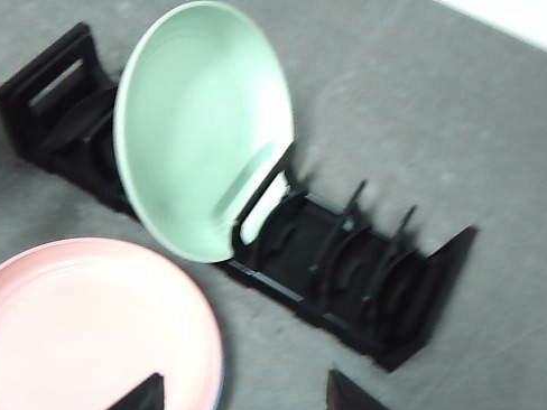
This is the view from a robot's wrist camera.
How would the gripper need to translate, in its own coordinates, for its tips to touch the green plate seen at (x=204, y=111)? Go 0.033 m to the left, 0.041 m up and 0.335 m forward.
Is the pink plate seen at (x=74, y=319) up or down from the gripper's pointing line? For pointing at the pink plate seen at (x=74, y=319), the required vertical shift in the end effector's frame is down.
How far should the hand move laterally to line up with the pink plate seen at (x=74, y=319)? About 0.141 m to the left.
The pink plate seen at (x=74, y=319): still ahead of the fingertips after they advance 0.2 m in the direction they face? yes
